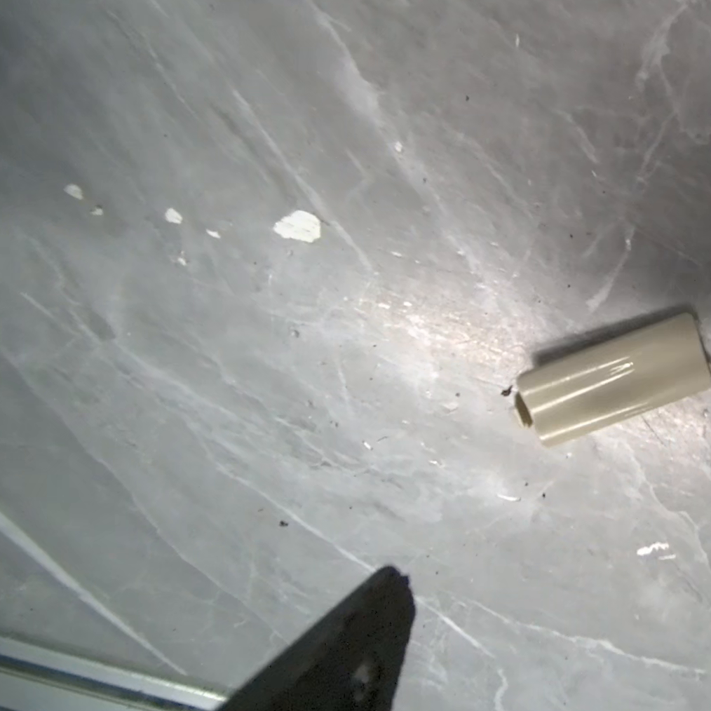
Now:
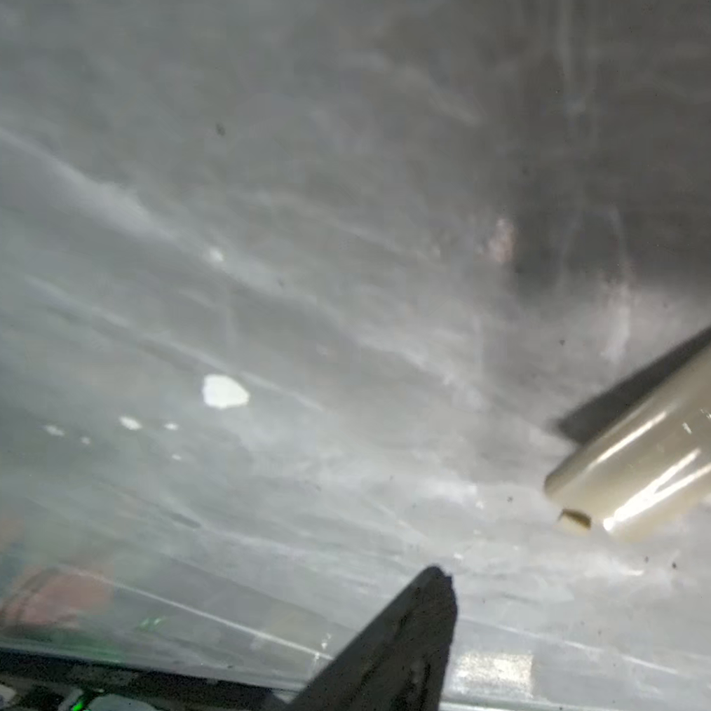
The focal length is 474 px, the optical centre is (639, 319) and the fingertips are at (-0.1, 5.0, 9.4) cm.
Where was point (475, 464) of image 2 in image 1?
[452, 355]
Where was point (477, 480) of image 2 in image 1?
[442, 369]
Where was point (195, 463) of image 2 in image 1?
[196, 272]
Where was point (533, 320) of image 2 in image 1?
[559, 267]
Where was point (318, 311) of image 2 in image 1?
[434, 206]
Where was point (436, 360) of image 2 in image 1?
[484, 267]
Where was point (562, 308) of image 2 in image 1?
[580, 266]
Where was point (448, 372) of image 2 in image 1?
[486, 278]
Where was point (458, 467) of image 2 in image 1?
[438, 353]
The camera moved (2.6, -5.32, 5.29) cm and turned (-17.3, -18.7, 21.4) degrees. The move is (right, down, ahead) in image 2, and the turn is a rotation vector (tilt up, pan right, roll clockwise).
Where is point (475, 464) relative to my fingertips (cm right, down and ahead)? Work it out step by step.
Same point in image 1: (452, 355)
Lens distortion: small
With the camera's turn undone = (452, 355) rotated by (17.3, 18.7, -21.4) degrees = (611, 249)
Shift in y = 249 - 464 = -215 px
Pixels from centre = 249 - 319 = -70 px
Depth = (focal length * move down - pixels from centre * move ahead) / shift = (474 * (-5.32) - (-70) * 5.29) / (-215) = (-2521.68 - (-370.3)) / (-215) = -2151.38 / (-215) = 10.0 cm
Right of the camera ≈ -3.5 cm
Down from the camera ≈ 2.9 cm
Offset = (right, down, depth) - fingertips = (-3.5, 2.9, 10.0) - (-0.1, 5.0, 9.4) = (-3.4, -2.1, 0.6) cm
Would the fingertips close on that exact spot? no
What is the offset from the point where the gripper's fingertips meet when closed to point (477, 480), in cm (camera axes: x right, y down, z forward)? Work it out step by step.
Same point in image 1: (442, 369)
Lens distortion: small
With the camera's turn undone = (442, 369) rotated by (17.3, 18.7, -21.4) degrees = (608, 264)
Shift in y = 264 - 480 = -216 px
Pixels from centre = 264 - 319 = -55 px
Depth = (focal length * move down - pixels from centre * move ahead) / shift = (474 * (-5.32) - (-55) * 5.29) / (-216) = (-2521.68 - (-290.95)) / (-216) = -2230.73 / (-216) = 10.3 cm
Right of the camera ≈ -3.6 cm
Down from the camera ≈ 3.3 cm
Offset = (right, down, depth) - fingertips = (-3.6, 3.3, 10.3) - (-0.1, 5.0, 9.4) = (-3.5, -1.7, 0.9) cm
Would the fingertips close on that exact spot? no
